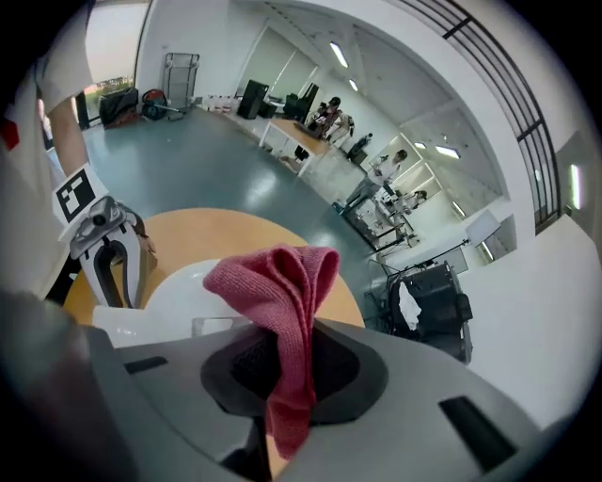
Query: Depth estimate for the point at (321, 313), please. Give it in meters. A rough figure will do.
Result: 0.5
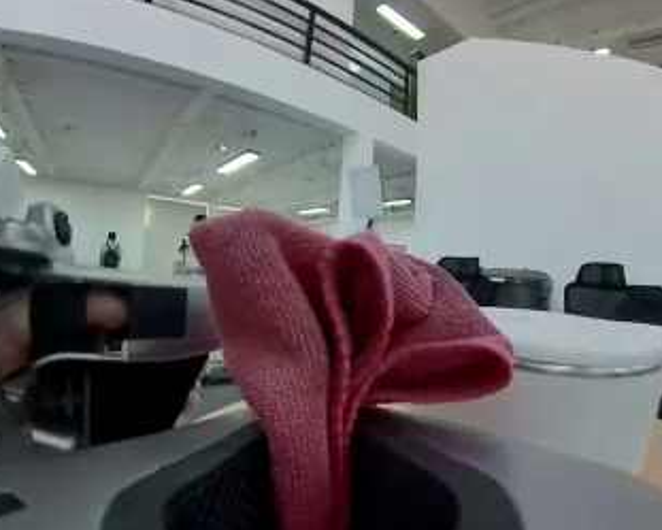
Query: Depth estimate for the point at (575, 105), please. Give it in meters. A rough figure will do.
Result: 2.3
